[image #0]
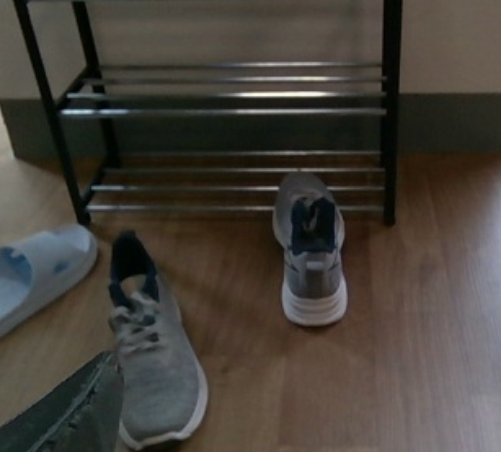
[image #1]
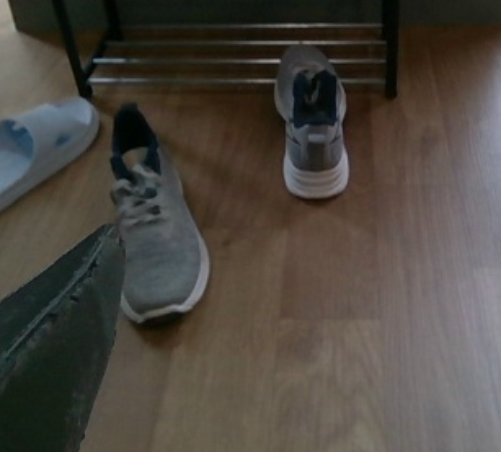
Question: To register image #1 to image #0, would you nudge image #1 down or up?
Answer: Down

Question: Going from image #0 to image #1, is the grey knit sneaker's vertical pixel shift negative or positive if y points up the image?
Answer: Positive

